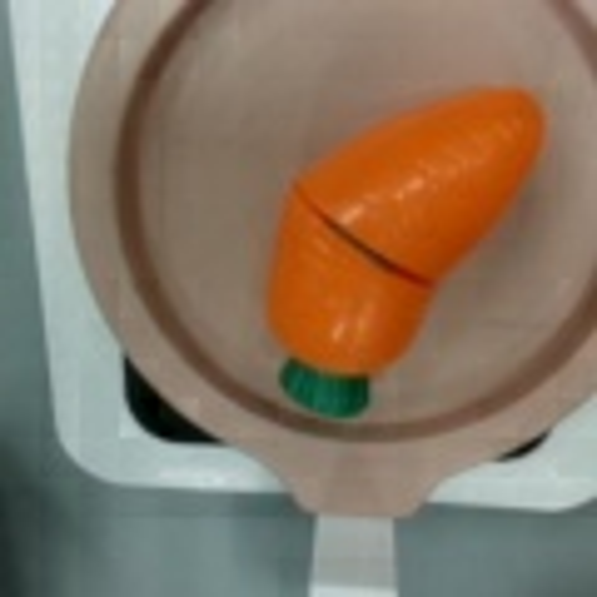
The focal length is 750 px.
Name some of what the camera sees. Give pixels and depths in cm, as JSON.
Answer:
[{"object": "orange toy carrot", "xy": [400, 231], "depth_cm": 13.6}, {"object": "shallow pink pan", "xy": [186, 136], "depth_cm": 16.8}]

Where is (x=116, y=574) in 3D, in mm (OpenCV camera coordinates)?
(-71, 88, 265)

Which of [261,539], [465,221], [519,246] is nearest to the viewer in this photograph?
[465,221]

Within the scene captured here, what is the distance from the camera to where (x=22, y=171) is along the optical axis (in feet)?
0.716

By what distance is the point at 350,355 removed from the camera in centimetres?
14.7

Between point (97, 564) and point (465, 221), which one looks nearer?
point (465, 221)

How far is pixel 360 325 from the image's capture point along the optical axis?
0.472ft

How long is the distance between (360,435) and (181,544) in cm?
10.8

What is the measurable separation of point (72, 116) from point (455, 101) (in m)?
0.080

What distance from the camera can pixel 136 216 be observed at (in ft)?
0.566

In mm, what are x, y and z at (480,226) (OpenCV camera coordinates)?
(30, -18, 143)

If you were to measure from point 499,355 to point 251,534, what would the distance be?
0.120 m

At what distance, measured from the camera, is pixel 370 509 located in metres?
0.185

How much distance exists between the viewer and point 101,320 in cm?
19.5

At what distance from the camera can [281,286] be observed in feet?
0.485

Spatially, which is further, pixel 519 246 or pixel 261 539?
pixel 261 539

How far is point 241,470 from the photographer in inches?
8.14
